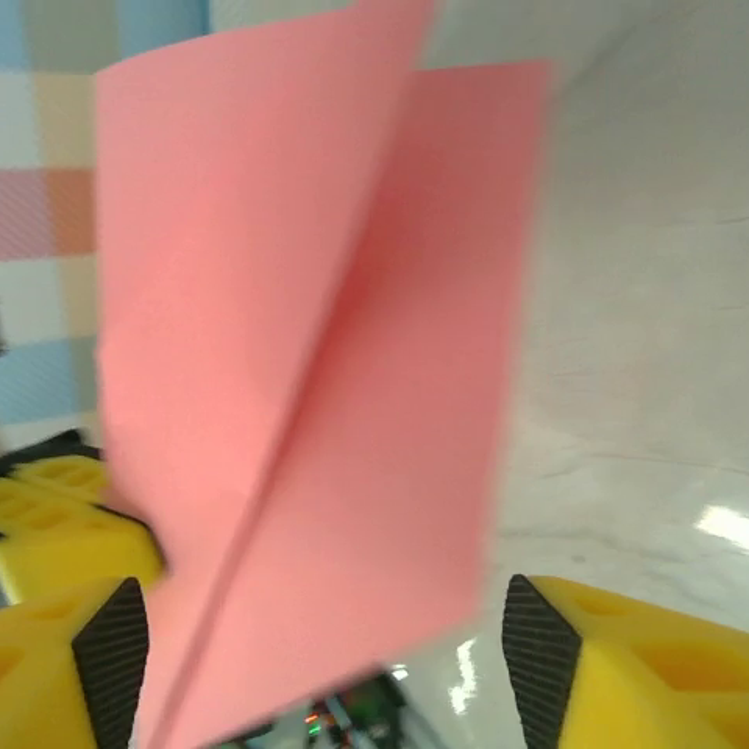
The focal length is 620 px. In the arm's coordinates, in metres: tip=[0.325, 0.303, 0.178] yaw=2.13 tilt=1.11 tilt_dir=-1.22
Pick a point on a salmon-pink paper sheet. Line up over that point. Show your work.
Salmon-pink paper sheet: at (312, 198)
Spot straight below the gripper: right of the picture
Offset right in the picture ≈ -0.030 m
Offset up in the picture ≈ 0.060 m
Picture right, in the arm's axes = (cos(yaw), sin(yaw)) = (cos(2.13), sin(2.13)) = (-0.531, 0.848)
Picture up, in the arm's axes = (-sin(yaw), cos(yaw)) = (-0.848, -0.531)
Move = offset right * picture right + offset up * picture up = -0.030 * (-0.531, 0.848) + 0.060 * (-0.848, -0.531) = (-0.035, -0.057) m
Target = tip + move = (0.325, 0.303) + (-0.035, -0.057) = (0.290, 0.246) m
Length of the move = sqrt((-0.035)^2 + (-0.057)^2) = 0.067 m
Already lined up (within 0.02 m)? 0.067 >= 0.02, so no
